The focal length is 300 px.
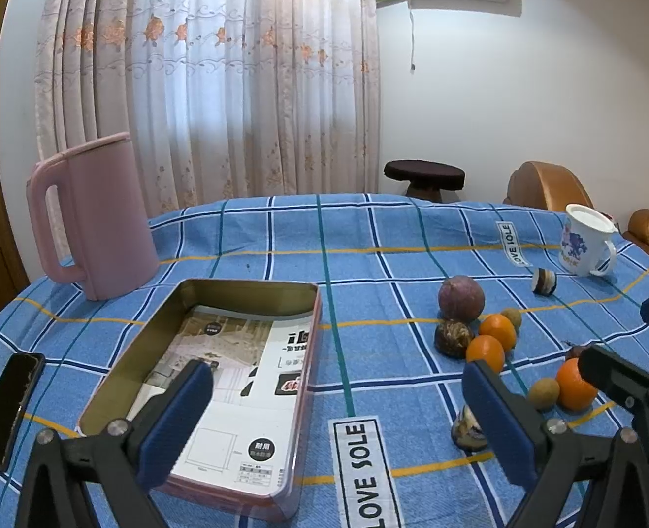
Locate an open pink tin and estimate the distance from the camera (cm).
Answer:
[227, 373], 24.0 cm

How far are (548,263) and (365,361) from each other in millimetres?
387

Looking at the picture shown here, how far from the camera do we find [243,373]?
0.241 metres

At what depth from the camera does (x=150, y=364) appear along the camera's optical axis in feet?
0.762

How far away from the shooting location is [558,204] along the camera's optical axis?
3.400 ft

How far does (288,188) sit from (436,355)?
4.876ft

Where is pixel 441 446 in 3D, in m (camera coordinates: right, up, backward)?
(0.081, -0.127, -0.171)

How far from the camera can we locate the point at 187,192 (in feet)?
3.662

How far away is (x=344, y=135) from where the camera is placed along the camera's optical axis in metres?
2.029

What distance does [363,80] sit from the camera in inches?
81.06

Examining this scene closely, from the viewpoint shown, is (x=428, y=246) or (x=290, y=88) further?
(x=290, y=88)

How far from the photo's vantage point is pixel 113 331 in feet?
0.917

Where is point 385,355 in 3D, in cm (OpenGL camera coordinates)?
(5.4, -8.2, -25.7)

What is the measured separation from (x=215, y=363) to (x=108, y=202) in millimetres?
255

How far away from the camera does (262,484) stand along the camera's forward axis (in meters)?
0.152

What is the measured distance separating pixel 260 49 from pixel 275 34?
13.7 centimetres

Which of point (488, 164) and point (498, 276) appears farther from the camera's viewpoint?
point (488, 164)

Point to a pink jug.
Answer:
(94, 215)

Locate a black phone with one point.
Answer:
[10, 407]

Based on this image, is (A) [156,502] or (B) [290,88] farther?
(B) [290,88]
